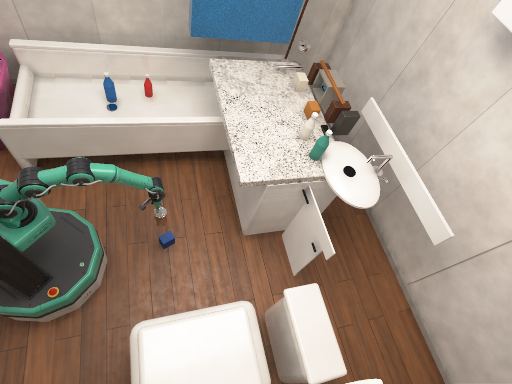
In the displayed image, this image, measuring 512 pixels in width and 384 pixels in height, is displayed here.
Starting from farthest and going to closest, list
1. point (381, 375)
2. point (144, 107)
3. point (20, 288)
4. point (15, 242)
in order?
point (144, 107) → point (381, 375) → point (20, 288) → point (15, 242)

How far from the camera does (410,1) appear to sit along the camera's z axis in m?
1.91

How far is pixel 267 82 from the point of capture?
192.8 cm

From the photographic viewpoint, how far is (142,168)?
7.232ft

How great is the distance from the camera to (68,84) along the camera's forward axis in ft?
7.00

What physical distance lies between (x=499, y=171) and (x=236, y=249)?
1.52 metres

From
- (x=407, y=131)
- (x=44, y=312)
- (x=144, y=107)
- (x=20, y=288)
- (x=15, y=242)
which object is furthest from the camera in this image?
(x=144, y=107)

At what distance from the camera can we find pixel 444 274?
1.85 meters

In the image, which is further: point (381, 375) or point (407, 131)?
point (407, 131)

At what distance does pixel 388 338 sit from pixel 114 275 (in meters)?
1.75

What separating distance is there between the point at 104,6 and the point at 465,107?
2300 mm

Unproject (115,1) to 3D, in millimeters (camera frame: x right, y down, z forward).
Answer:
(-927, -1257, 2013)

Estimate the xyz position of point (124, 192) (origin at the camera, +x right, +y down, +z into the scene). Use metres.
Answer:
(-0.895, 0.003, 2.075)

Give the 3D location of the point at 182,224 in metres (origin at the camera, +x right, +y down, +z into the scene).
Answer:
(-0.494, 0.218, 2.049)

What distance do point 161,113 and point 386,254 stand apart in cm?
195.3

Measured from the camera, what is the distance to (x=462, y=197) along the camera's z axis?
1.70 meters

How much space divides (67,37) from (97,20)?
25.7 cm

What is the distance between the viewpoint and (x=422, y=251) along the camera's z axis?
199.2 centimetres

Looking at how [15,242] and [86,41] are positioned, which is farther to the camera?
[86,41]

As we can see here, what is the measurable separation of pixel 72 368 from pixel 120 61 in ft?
6.27

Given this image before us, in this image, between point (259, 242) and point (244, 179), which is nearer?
point (244, 179)

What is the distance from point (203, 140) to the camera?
206.7 cm

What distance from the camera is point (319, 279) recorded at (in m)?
2.06
